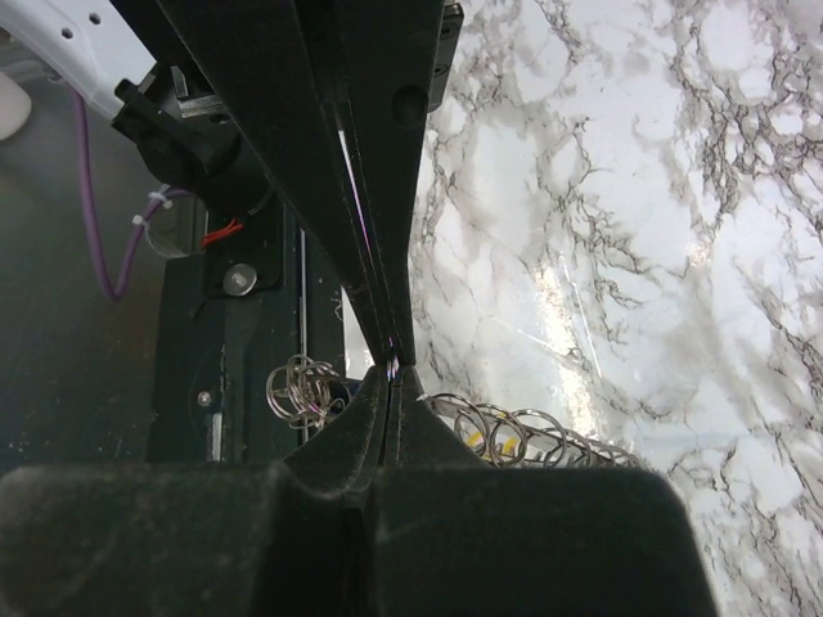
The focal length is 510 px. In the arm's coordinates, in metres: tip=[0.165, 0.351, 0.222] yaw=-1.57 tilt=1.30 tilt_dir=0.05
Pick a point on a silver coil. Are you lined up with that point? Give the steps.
Silver coil: at (521, 437)
Spot straight below the gripper: (464, 467)
Offset right in the image ≈ 0.038 m
Offset up in the image ≈ 0.016 m
Image right, in the arm's axes = (cos(yaw), sin(yaw)) = (cos(-1.57), sin(-1.57)) = (0.001, -1.000)
Image up, in the arm's axes = (-sin(yaw), cos(yaw)) = (1.000, 0.001)
Move = offset right * image right + offset up * image up = 0.038 * (0.001, -1.000) + 0.016 * (1.000, 0.001) = (0.016, -0.038) m
New position = tip + move = (0.165, 0.351) + (0.016, -0.038) = (0.181, 0.313) m
Distance to move = sqrt(0.016^2 + (-0.038)^2) = 0.041 m
Lined up (within 0.02 m)? 0.041 >= 0.02, so no
